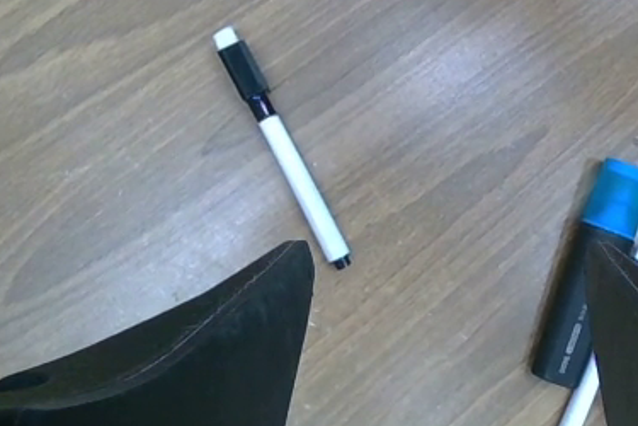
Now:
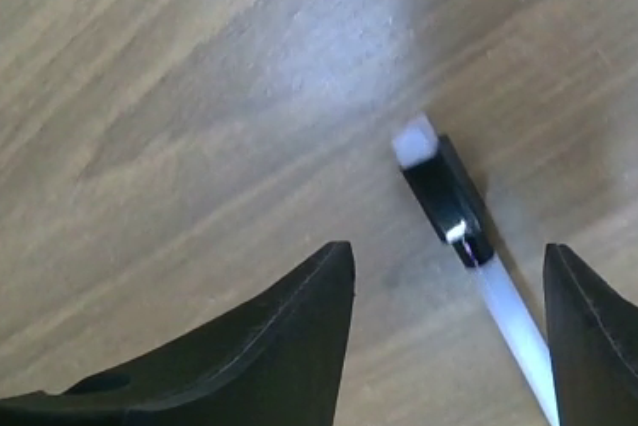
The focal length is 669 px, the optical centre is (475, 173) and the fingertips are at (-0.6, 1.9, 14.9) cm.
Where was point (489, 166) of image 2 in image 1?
[272, 66]
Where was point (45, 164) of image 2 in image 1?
out of view
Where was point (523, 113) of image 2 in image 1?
[291, 34]
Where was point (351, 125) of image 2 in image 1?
[186, 42]
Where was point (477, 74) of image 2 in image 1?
[264, 11]
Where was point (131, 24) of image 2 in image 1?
out of view
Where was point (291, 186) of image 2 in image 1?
[142, 83]
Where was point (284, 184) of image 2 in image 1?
[137, 82]
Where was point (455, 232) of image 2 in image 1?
[252, 94]
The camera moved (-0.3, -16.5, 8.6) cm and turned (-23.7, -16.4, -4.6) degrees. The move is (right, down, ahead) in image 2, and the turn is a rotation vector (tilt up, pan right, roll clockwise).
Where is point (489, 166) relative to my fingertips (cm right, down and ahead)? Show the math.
Same point in image 1: (272, 66)
Lens distortion: small
With the camera's turn undone = (272, 66) rotated by (23.7, 16.4, 4.6) degrees = (477, -257)
Parallax in y = -257 − 166 = -423 px
Pixels from centre = -257 − 173 = -430 px
Depth = (focal length × move down − pixels from centre × move ahead) ÷ parallax = (669 × (-16.5) − (-430) × 8.6) ÷ (-423) = (-11038.5 − (-3698)) ÷ (-423) = -7340.5 ÷ (-423) = 17.4 cm
Right of the camera = (x − centre x) × depth ÷ focal length = (489 − 475) × 17.4 ÷ 669 = 0.4 cm
Down from the camera = (y − centre y) × depth ÷ focal length = (166 − 173) × 17.4 ÷ 669 = -0.2 cm
Offset = (right, down, depth) − fingertips = (0.4, -0.2, 17.4) − (-0.6, 1.9, 14.9) = (1.0, -2.1, 2.5) cm
Would the fingertips close on that exact spot? no
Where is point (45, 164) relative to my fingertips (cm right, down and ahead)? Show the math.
Same point in image 1: out of view, so can't triangulate
Depth by eye ≈ 18.3 cm
Right of the camera = (x − centre x) × depth ÷ focal length = (45 − 475) × 18.3 ÷ 669 = -11.8 cm
Down from the camera = (y − centre y) × depth ÷ focal length = (164 − 173) × 18.3 ÷ 669 = -0.2 cm
Offset = (right, down, depth) − fingertips = (-11.8, -0.2, 18.3) − (-0.6, 1.9, 14.9) = (-11.2, -2.1, 3.4) cm
Would the fingertips close on that exact spot? no
